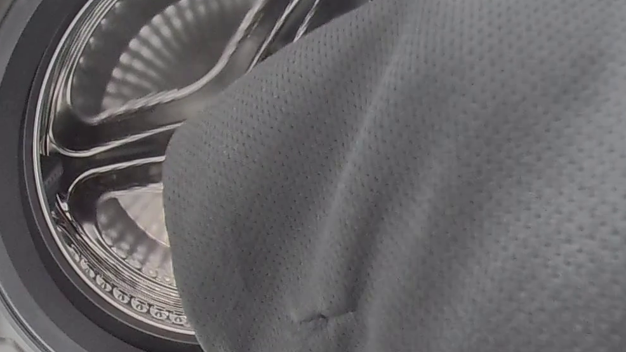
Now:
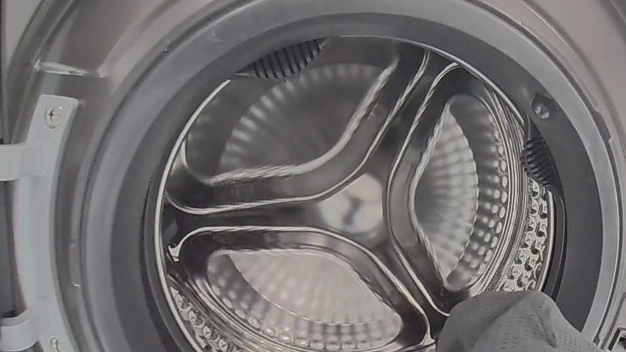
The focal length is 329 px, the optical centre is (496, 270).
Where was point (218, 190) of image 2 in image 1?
[103, 129]
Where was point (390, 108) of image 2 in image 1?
[270, 29]
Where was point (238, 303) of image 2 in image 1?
[128, 246]
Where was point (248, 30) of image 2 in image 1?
moved
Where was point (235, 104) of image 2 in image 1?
[119, 38]
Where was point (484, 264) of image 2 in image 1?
hidden
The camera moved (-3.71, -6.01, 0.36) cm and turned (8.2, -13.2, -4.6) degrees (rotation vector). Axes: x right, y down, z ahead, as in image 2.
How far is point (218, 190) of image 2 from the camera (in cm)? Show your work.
Match in image 1: (103, 129)
Lens distortion: too large to triangulate
Estimated depth ≈ 32.5 cm
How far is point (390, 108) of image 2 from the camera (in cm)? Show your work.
Match in image 1: (270, 29)
Lens distortion: too large to triangulate
Estimated depth ≈ 38.8 cm
